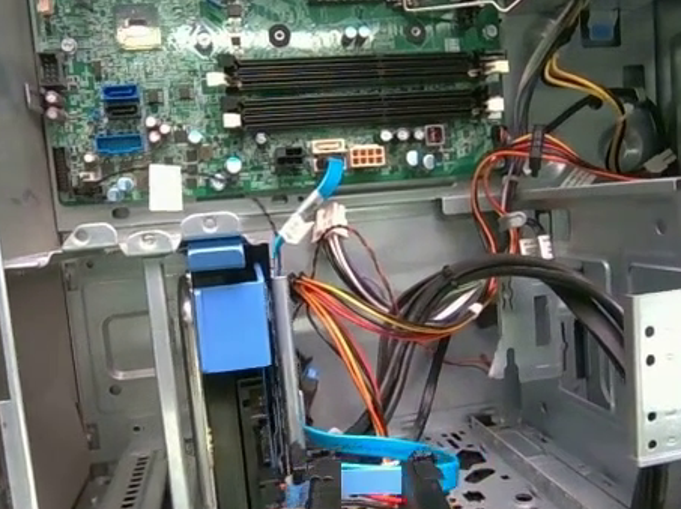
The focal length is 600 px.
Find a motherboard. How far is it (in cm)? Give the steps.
Location: (233, 41)
Opposite edges: (37, 53), (498, 25)
Span in the image = sqrt((498 - 37)^2 + (53 - 25)^2) = 462 px
Real span ≈ 24.5 cm
Distance = focal length * real span / span in the image = 600 * 24.5 / 462 = 31.8 cm
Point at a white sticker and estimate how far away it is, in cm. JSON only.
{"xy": [163, 176], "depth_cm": 26.2}
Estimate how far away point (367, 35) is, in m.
0.32
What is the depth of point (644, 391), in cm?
20.5
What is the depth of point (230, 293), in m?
0.18
